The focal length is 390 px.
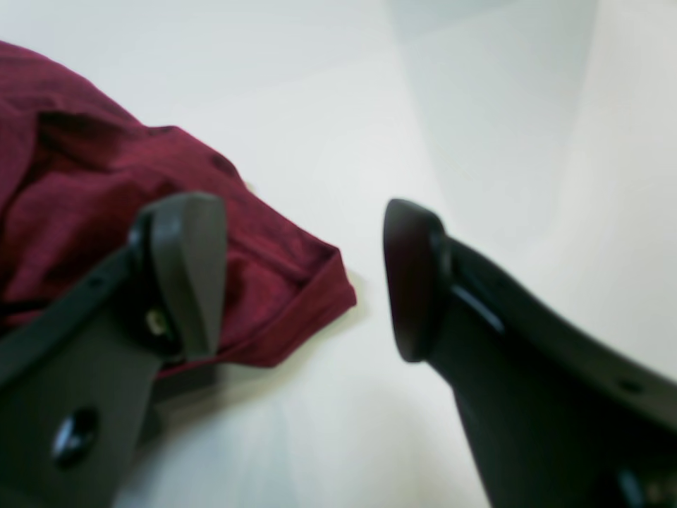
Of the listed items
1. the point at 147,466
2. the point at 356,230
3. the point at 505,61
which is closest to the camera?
the point at 147,466

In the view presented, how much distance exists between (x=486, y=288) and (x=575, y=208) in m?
0.20

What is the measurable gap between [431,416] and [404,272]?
0.12 m

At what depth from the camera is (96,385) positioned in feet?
0.22

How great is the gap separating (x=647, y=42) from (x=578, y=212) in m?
0.17

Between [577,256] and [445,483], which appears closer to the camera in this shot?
[445,483]

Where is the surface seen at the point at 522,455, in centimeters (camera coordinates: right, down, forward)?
(3.0, 3.3, 6.6)

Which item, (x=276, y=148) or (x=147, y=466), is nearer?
(x=147, y=466)

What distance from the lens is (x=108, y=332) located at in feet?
0.23

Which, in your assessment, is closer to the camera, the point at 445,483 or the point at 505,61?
the point at 445,483

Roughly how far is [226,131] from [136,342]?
6.41 inches

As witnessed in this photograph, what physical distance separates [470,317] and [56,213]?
147 mm

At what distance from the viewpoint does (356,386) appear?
0.597ft

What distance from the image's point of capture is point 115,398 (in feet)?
0.24

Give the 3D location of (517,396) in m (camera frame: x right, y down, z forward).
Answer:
(0.029, 0.023, 0.066)

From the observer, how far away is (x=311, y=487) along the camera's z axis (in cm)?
16.5

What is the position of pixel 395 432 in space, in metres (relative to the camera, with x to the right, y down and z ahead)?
(0.025, 0.081, 0.179)

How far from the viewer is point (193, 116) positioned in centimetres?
21.4

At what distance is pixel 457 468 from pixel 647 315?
13.8 cm

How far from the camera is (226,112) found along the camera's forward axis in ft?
0.72

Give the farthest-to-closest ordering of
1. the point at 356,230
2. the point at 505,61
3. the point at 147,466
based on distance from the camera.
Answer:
1. the point at 505,61
2. the point at 356,230
3. the point at 147,466

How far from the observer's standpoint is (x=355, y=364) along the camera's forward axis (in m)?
0.18

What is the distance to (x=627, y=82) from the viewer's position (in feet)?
0.95
